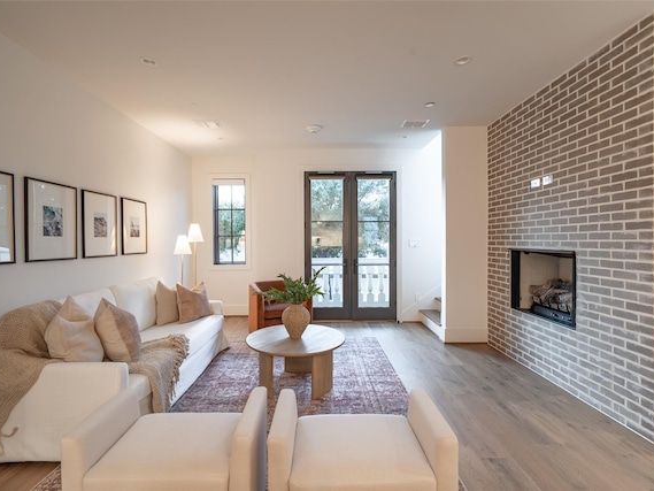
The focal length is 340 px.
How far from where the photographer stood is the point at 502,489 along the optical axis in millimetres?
1810

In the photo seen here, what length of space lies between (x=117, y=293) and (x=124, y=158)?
1563mm

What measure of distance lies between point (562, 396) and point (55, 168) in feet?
15.0

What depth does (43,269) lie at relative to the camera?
2.63 metres

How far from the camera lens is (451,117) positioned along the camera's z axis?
3991 millimetres

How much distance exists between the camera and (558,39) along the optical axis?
2452mm

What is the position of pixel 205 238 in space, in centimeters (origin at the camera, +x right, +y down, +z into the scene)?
(-206, -12, 575)

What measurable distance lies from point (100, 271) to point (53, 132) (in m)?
1.32

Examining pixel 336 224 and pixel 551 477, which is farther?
pixel 336 224

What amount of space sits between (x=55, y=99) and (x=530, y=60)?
3819 mm

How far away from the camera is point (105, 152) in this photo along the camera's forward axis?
3424 mm

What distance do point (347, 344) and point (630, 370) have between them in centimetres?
263

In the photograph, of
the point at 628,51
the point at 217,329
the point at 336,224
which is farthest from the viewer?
the point at 336,224

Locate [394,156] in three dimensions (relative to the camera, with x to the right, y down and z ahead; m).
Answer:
(1.06, -1.39, 5.41)

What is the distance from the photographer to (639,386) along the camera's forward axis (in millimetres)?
2296

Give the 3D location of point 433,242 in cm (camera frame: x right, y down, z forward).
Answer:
(170, -5, 549)

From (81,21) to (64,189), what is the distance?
1.36m

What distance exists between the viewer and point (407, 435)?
1.56m

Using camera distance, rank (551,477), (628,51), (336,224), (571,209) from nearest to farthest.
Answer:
(551,477), (628,51), (571,209), (336,224)

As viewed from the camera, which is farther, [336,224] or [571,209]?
[336,224]

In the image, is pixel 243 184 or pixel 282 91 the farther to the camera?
pixel 243 184

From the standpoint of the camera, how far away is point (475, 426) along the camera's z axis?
2.42 metres

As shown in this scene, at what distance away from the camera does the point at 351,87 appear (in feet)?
10.3
